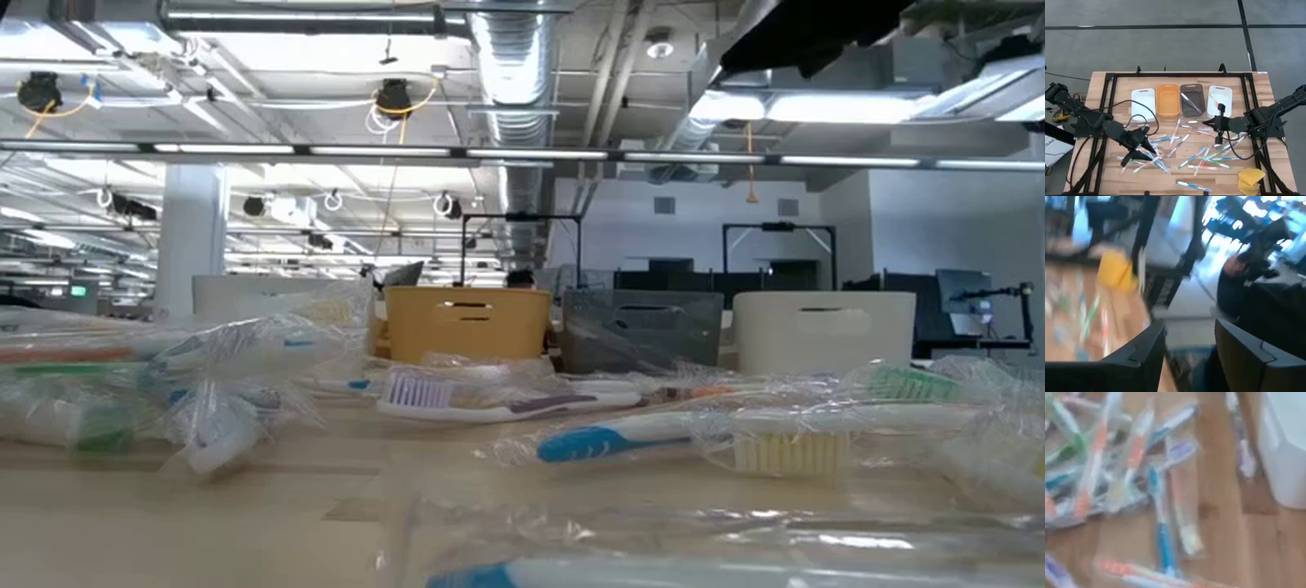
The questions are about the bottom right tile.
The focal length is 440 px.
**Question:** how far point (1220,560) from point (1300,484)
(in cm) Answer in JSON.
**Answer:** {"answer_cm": 11.1}

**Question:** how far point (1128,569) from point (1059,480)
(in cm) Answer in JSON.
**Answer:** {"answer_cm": 11.1}

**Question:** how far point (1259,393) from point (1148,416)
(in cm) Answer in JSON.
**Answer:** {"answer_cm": 18.3}

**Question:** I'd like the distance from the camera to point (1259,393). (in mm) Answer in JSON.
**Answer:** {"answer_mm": 595}

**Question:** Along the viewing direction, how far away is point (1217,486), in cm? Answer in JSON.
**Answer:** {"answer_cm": 45.9}

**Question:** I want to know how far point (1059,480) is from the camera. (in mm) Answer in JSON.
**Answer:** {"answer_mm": 421}

